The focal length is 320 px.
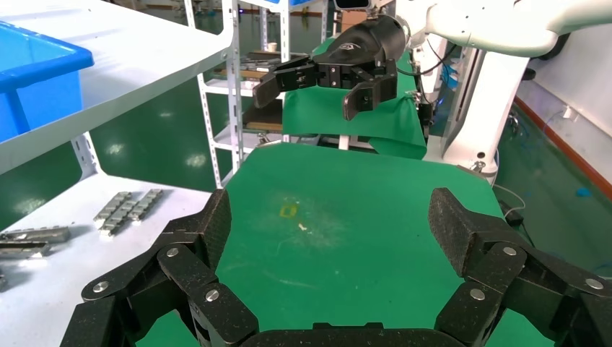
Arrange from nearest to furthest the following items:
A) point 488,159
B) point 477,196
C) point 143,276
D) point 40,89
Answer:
point 143,276, point 40,89, point 477,196, point 488,159

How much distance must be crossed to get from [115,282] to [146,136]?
2.859m

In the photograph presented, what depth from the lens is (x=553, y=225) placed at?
200.6 centimetres

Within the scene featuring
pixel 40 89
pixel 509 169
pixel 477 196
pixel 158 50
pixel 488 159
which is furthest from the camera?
pixel 509 169

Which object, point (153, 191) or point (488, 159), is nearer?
point (153, 191)

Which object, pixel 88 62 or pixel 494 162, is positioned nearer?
pixel 88 62

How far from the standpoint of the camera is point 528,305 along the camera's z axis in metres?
0.099

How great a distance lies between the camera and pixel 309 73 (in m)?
0.363

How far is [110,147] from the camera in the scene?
2.451 metres

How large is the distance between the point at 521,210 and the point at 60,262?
247.6cm

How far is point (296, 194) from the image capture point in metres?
0.690

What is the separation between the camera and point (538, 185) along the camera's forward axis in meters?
2.393

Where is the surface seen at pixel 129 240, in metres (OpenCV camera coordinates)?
(-0.394, 0.140, 0.694)

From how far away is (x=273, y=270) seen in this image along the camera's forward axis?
0.514m

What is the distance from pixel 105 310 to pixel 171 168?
236.1 centimetres

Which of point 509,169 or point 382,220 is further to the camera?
point 509,169

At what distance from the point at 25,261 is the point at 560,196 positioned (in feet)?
9.647

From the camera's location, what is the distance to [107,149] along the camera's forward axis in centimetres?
242.2

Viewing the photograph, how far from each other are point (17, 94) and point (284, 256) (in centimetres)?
40.2

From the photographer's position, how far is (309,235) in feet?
1.925

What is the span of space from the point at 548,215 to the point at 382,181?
1966 mm

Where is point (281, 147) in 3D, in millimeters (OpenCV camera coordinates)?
(-69, -81, 866)

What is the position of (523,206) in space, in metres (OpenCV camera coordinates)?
(1.496, 0.200, 2.149)
